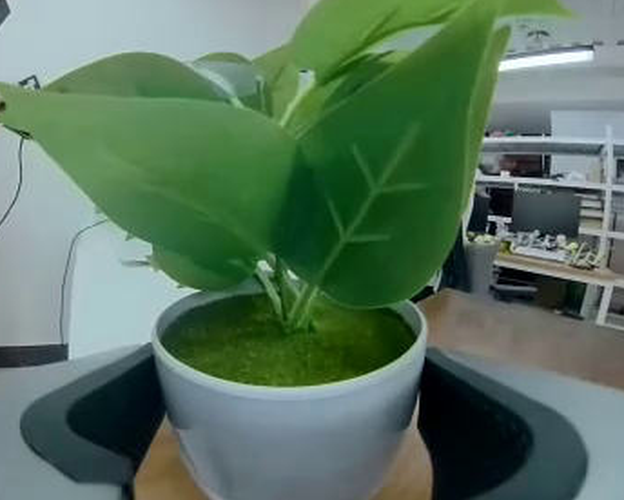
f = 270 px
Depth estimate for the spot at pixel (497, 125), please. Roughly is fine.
134 inches
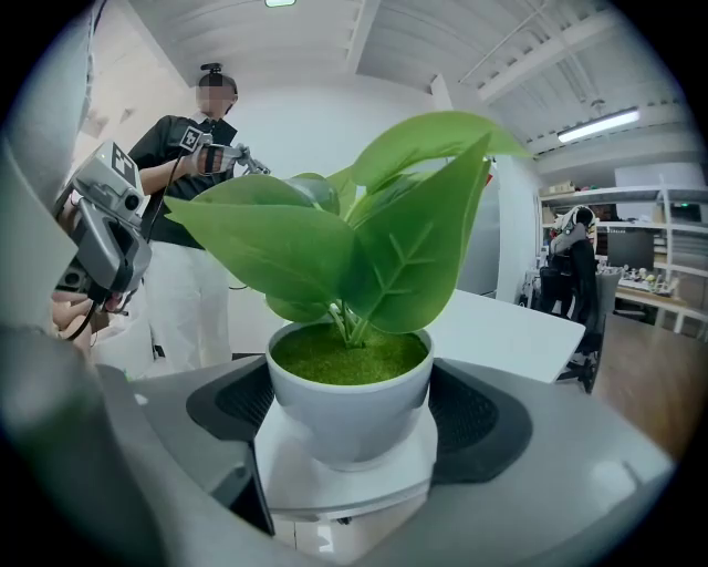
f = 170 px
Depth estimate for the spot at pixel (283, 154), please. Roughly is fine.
41 inches
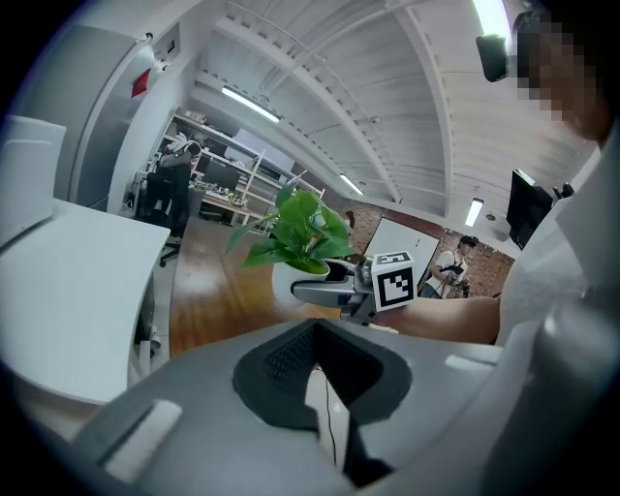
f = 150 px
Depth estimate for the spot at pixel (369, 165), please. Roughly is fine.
129 inches
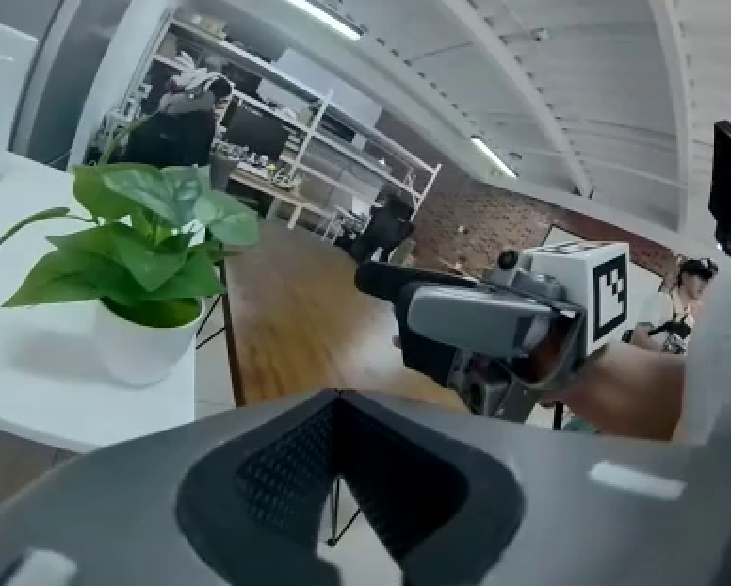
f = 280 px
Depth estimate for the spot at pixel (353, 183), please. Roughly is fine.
191 inches
